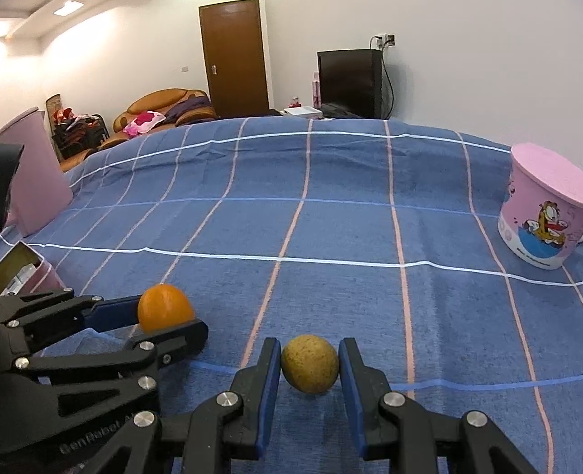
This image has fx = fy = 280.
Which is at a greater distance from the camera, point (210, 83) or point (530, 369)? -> Point (210, 83)
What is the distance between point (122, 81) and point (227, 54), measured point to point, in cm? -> Approx. 158.8 cm
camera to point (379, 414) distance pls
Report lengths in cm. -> Approx. 6.5 cm
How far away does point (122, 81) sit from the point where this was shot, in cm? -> Approx. 303.4 cm
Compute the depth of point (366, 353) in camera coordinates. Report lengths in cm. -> Approx. 13.4 cm
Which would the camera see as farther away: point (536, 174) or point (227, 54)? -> Point (227, 54)
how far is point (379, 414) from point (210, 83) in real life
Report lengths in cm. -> Approx. 443.9 cm
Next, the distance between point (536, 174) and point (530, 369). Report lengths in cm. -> Approx. 14.2 cm
